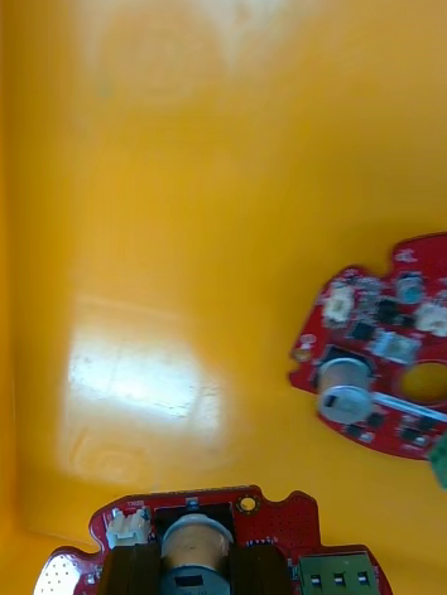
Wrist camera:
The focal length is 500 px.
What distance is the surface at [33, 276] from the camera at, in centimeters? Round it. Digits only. 18
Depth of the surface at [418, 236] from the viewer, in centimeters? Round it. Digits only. 15
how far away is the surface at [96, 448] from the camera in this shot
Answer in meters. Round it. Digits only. 0.21
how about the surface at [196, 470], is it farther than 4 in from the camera yes
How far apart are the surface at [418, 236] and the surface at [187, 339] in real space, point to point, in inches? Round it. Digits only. 3
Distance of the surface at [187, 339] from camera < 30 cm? yes
